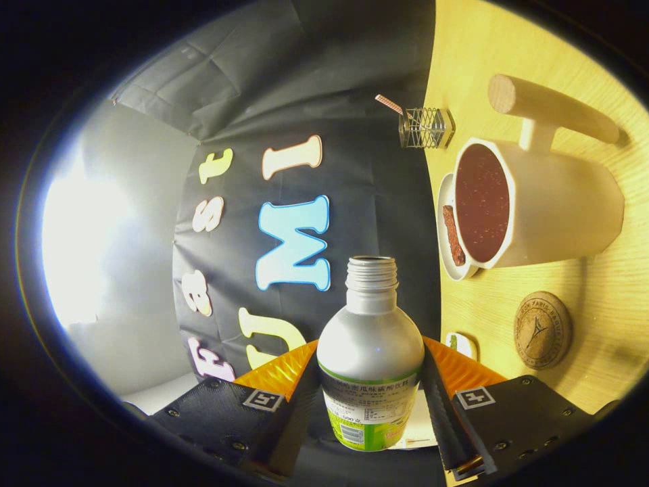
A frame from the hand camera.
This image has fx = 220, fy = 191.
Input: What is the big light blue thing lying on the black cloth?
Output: It is a cut-out of the letter M.
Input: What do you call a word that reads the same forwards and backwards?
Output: A word that reads the same both ways is called a palindrome.
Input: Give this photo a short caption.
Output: Gripper holding a bottle near a wooden table
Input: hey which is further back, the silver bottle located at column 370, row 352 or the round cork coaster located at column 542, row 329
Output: round cork coaster
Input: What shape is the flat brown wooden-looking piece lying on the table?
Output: Round, like a disc
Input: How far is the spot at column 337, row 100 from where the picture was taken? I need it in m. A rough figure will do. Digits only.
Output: 0.74
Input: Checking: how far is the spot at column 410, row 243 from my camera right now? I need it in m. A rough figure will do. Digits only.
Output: 0.59
